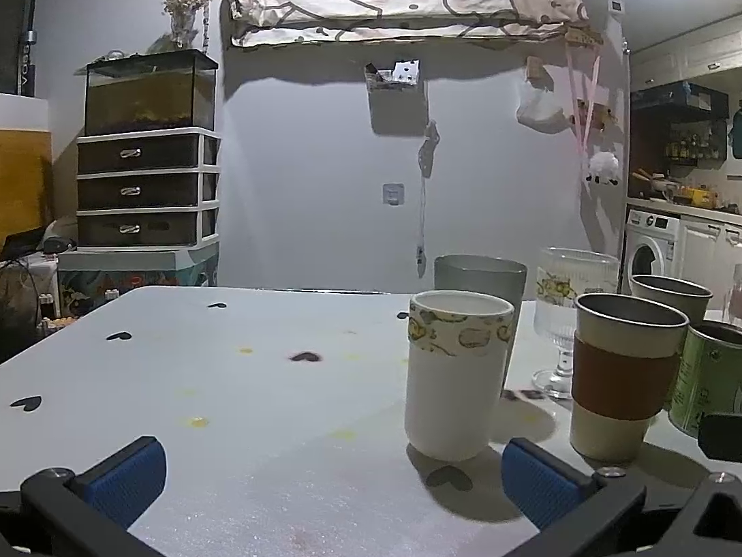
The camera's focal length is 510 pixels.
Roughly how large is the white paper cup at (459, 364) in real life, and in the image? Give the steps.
Physical size ≈ 11.1 cm
Edge pixels: (456, 461), (462, 291)
Apparent size = sqrt((462 - 456)^2 + (461 - 291)^2) = 170 px
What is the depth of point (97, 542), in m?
0.070
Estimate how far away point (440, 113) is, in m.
1.239
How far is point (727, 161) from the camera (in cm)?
234.0
